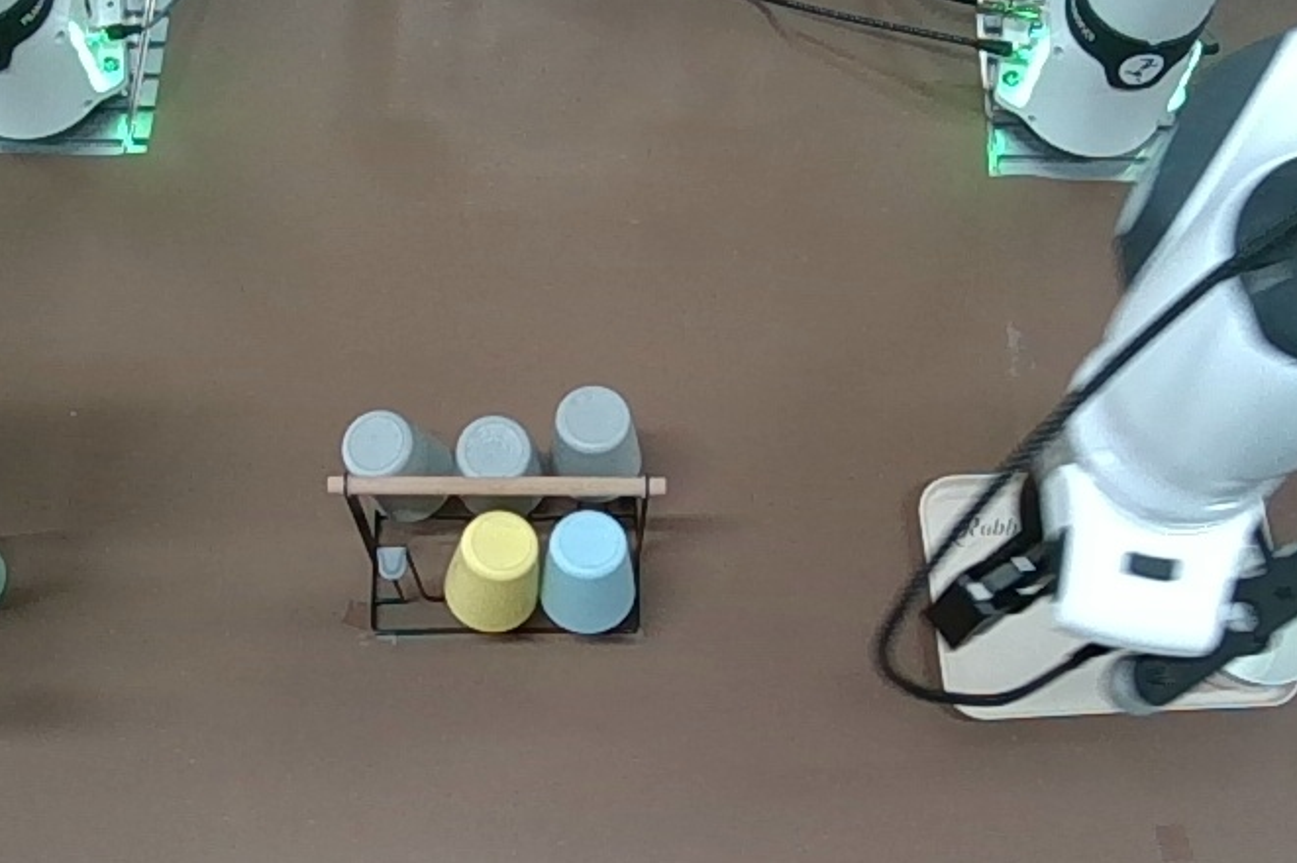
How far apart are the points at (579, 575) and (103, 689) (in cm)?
43.7
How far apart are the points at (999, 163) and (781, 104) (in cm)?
22.2
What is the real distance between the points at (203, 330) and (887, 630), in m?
0.685
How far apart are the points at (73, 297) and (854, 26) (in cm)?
82.8
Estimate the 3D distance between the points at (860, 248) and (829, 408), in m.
0.176
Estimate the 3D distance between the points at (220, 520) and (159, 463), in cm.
8.1
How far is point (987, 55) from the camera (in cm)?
129.6
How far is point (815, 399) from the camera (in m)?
1.181
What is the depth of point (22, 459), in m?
1.160
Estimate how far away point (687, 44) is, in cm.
129.2
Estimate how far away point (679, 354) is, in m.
1.194
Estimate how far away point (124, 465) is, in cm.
116.0
